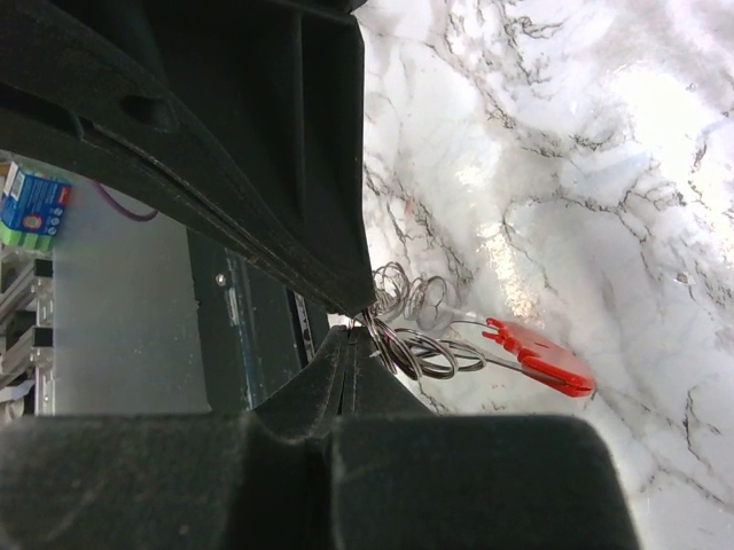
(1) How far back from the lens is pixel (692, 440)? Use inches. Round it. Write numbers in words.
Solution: Eight inches
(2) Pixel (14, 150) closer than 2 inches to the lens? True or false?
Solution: False
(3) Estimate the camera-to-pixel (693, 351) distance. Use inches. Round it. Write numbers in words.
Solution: Eight inches
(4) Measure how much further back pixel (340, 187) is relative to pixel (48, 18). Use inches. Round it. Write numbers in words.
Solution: Three inches
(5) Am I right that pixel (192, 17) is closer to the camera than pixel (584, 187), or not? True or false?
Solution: True
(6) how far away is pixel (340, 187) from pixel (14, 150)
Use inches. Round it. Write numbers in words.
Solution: Three inches
